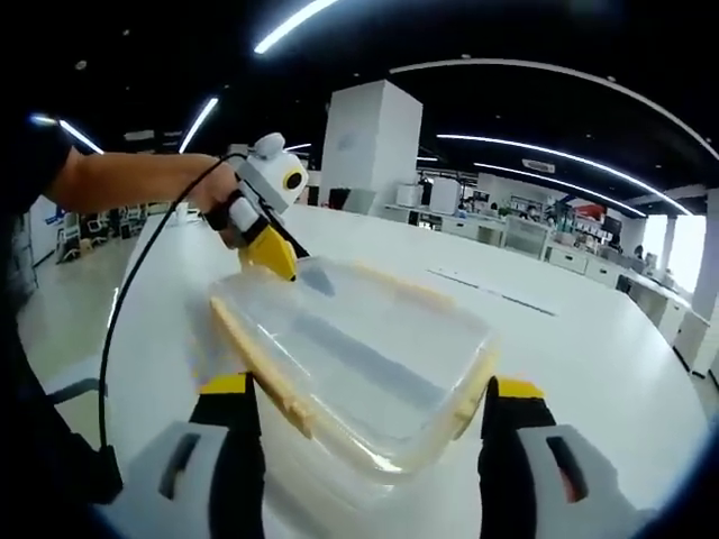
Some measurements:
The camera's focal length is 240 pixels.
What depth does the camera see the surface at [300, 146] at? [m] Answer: It's 4.756 m away.
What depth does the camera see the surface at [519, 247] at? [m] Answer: It's 1.864 m away.
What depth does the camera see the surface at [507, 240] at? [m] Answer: It's 1.936 m away.
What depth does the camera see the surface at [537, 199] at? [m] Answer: It's 4.969 m away.
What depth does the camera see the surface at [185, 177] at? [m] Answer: It's 0.182 m away.
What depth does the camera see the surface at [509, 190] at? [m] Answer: It's 5.363 m away.
